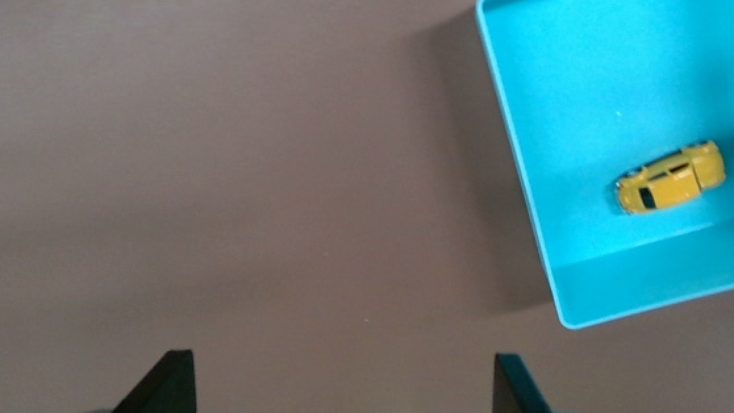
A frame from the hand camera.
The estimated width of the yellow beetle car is 49 millimetres.
